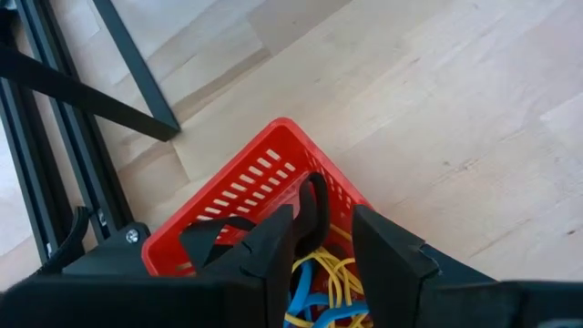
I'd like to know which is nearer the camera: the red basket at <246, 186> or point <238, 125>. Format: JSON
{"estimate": "red basket at <246, 186>"}

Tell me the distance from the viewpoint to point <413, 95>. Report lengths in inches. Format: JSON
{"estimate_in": 7.7}

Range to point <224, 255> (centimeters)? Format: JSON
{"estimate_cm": 6.8}

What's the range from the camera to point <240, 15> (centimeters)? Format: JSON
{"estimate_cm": 24.3}

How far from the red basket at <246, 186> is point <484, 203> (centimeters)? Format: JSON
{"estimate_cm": 14.2}

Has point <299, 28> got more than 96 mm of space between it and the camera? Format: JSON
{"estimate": true}

